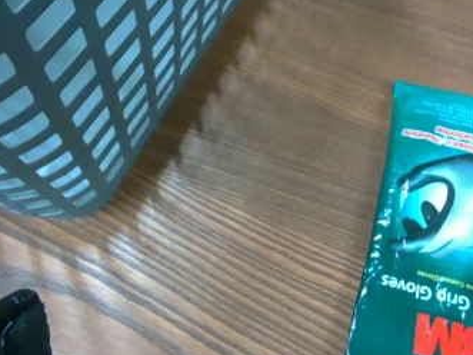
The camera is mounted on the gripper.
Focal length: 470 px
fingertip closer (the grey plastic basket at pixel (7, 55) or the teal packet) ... The grey plastic basket
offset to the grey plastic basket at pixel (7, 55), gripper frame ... Left 3.7 inches / up 1.2 inches / forward 3.7 inches
